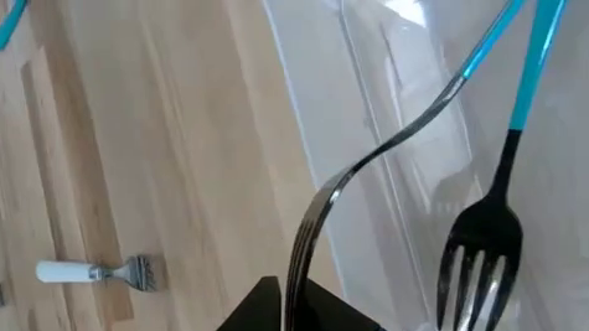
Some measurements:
For alignment with the teal-handled fork near (x=420, y=123), the direction of travel is right.
In the wrist camera image, the vertical offset of the teal-handled fork near (x=420, y=123) from the gripper's pointing line is 1.5 in up.
The range from the camera to the teal-handled fork near (x=420, y=123) is 6.2 in.
